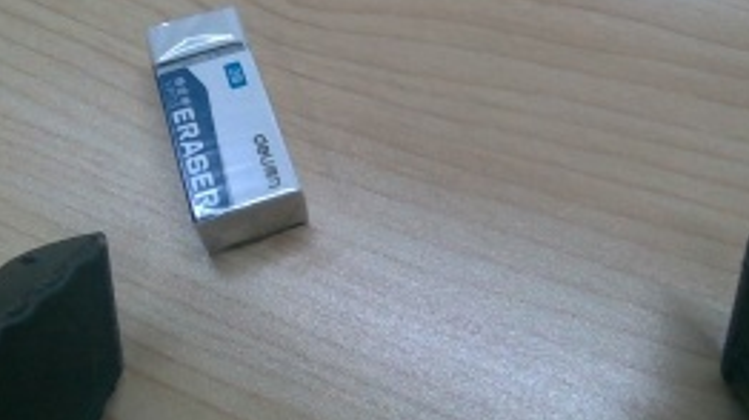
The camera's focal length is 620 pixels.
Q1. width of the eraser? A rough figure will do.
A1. 17 millimetres.

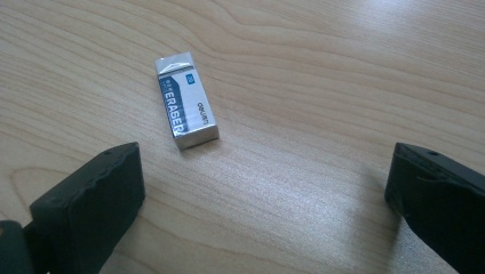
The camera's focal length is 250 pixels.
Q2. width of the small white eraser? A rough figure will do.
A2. 17 millimetres.

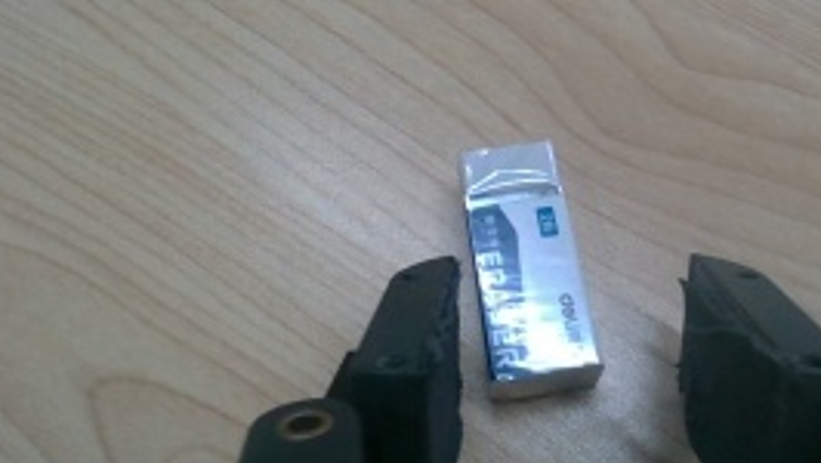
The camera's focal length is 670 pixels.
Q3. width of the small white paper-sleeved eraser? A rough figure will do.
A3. 17 millimetres.

